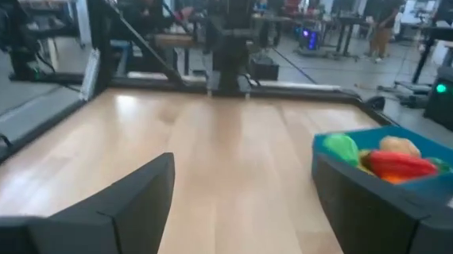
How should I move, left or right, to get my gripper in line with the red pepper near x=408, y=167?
right

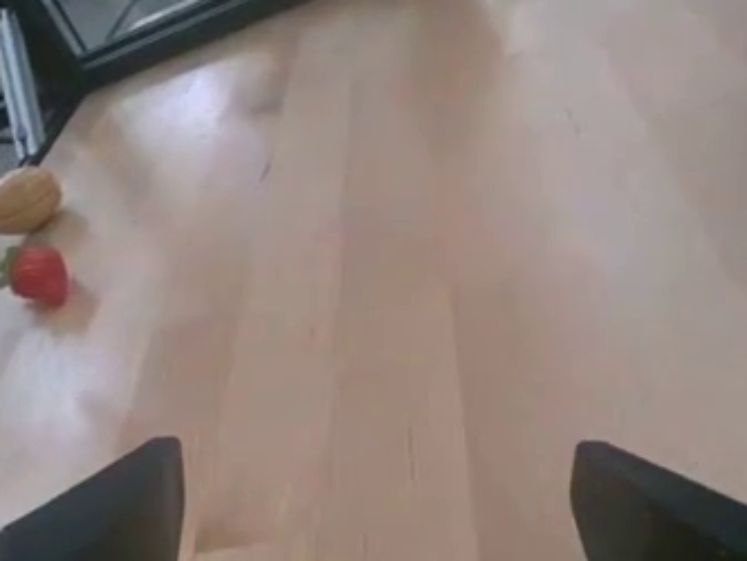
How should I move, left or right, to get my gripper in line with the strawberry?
left

